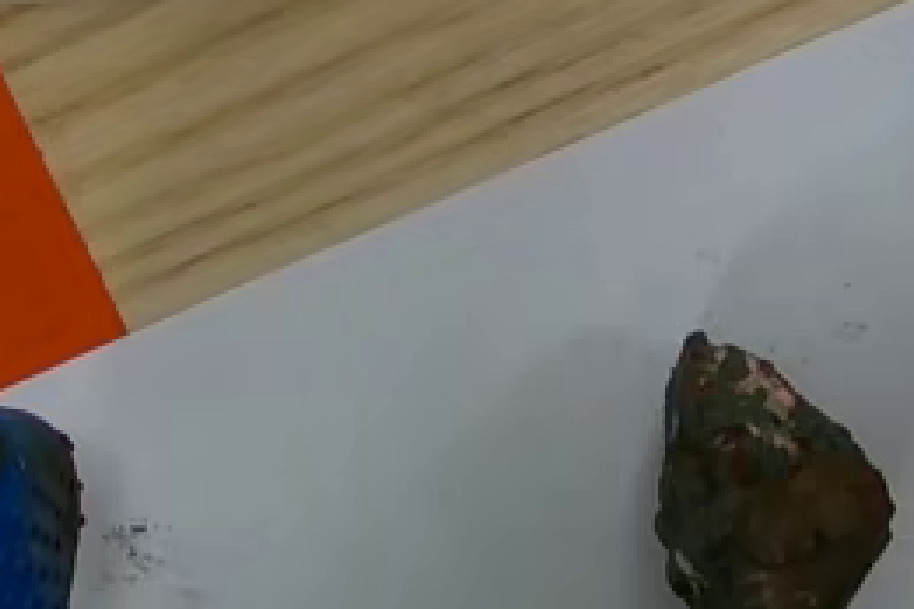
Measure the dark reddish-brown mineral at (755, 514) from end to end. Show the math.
True size: about 2.0 cm
Endpoints: (666, 434), (851, 601)
Apparent size = sqrt((851 - 666)^2 + (601 - 434)^2) = 249 px
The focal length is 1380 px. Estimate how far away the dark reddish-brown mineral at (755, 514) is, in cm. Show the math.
Depth = focal length * true size / apparent size = 1380 * 2.0 / 249 = 11.1 cm
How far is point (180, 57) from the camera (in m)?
0.117
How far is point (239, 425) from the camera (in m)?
0.126
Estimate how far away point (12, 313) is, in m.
0.124
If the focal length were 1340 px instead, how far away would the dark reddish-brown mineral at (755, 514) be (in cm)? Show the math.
Depth = focal length * true size / apparent size = 1340 * 2.0 / 249 = 10.8 cm
